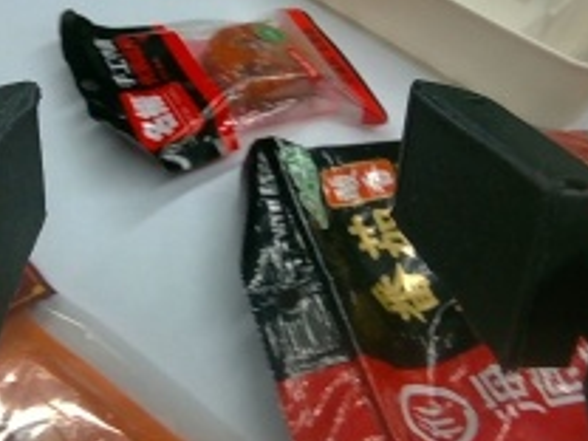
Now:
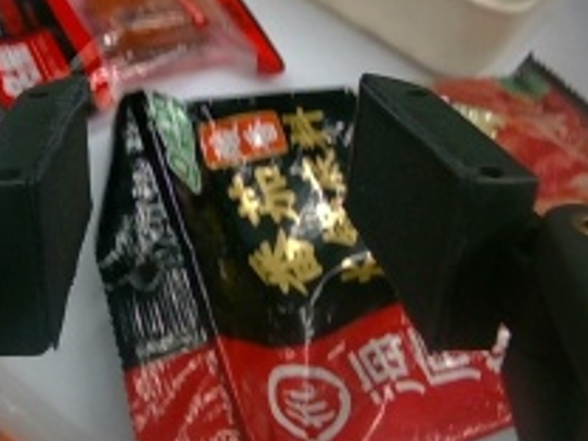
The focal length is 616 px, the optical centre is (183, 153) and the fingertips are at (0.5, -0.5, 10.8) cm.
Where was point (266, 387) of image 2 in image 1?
[399, 402]
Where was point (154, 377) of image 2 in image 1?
[304, 388]
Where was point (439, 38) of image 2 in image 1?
[531, 93]
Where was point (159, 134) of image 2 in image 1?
[291, 177]
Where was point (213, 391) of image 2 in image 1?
[359, 401]
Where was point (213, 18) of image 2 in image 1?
[323, 73]
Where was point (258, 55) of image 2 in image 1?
[364, 106]
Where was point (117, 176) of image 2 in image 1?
[255, 213]
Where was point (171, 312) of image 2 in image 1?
[314, 332]
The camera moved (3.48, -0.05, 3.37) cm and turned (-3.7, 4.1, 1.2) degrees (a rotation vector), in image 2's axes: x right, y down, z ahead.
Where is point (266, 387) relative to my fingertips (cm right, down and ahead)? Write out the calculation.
Same point in image 1: (399, 402)
Lens distortion: small
With the camera's turn undone = (399, 402) rotated by (3.7, -4.1, -1.2) degrees = (351, 348)
Parallax in x = 351 − 266 = 85 px
Pixels from centre = 351 − 183 = 168 px
Depth = (focal length × move right − pixels from centre × move ahead) ÷ parallax = (616 × 3.48 − 168 × 3.37) ÷ 85 = (2143.68 − 566.16) ÷ 85 = 1577.52 ÷ 85 = 18.6 cm
Right of the camera = (x − centre x) × depth ÷ focal length = (266 − 183) × 18.6 ÷ 616 = 2.5 cm
Down from the camera = (y − centre y) × depth ÷ focal length = (387 − 153) × 18.6 ÷ 616 = 7.1 cm
From the fingertips = (right, down, depth) − fingertips = (2.5, 7.1, 18.6) − (0.5, -0.5, 10.8) = (2.0, 7.6, 7.8) cm
If I closed now, would that point be between the fingertips? no
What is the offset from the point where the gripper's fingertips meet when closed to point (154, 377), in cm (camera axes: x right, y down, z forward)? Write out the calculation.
Same point in image 1: (304, 388)
Lens distortion: small
With the camera's turn undone = (304, 388) rotated by (3.7, -4.1, -1.2) degrees = (261, 339)
Parallax in x = 261 − 154 = 107 px
Pixels from centre = 261 − 183 = 78 px
Depth = (focal length × move right − pixels from centre × move ahead) ÷ parallax = (616 × 3.48 − 78 × 3.37) ÷ 107 = (2143.68 − 262.86) ÷ 107 = 1880.82 ÷ 107 = 17.6 cm
Right of the camera = (x − centre x) × depth ÷ focal length = (154 − 183) × 17.6 ÷ 616 = -0.8 cm
Down from the camera = (y − centre y) × depth ÷ focal length = (377 − 153) × 17.6 ÷ 616 = 6.4 cm
From the fingertips = (right, down, depth) − fingertips = (-0.8, 6.4, 17.6) − (0.5, -0.5, 10.8) = (-1.3, 6.9, 6.8) cm
If I closed now, would that point be between the fingertips? no
